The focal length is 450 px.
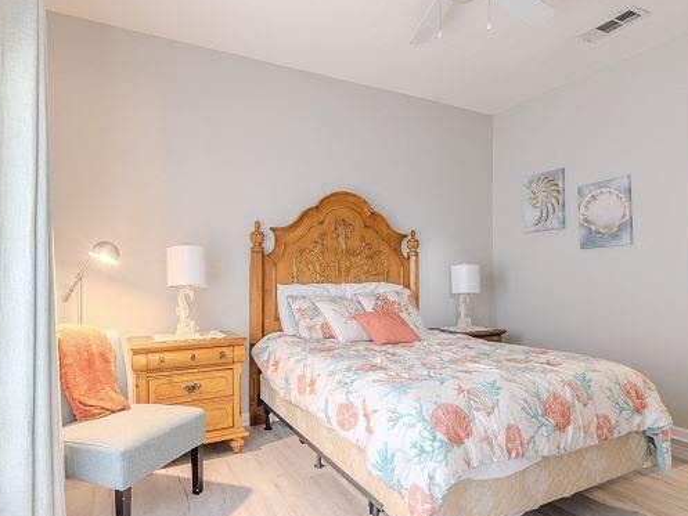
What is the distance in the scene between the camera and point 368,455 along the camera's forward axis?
174cm

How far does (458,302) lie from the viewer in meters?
4.51

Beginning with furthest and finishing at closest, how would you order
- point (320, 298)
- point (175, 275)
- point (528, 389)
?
1. point (320, 298)
2. point (175, 275)
3. point (528, 389)

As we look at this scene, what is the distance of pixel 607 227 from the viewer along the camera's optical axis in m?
3.81

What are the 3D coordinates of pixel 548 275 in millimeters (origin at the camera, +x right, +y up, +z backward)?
(1960, -178, -4329)

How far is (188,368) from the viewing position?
9.05 ft

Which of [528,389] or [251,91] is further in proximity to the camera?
[251,91]

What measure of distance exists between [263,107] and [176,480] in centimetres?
281

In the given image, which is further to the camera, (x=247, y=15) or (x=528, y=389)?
(x=247, y=15)

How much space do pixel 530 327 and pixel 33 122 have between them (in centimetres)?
432

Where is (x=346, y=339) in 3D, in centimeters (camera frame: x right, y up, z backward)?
(2, -58, -315)

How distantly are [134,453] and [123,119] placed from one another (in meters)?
2.36

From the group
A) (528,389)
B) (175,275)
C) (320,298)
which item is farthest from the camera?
(320,298)

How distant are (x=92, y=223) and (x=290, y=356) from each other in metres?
1.65

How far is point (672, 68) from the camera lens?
346cm

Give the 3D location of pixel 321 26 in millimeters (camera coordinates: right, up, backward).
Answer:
(-159, 1620, -3209)

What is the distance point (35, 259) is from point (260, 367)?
1.86 metres

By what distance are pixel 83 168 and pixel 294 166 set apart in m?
1.57

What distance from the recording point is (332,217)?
12.9 ft

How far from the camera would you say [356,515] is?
2.11m

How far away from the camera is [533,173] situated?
4508mm

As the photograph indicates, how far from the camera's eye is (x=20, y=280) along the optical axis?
5.27ft

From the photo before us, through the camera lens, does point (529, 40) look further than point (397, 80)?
No
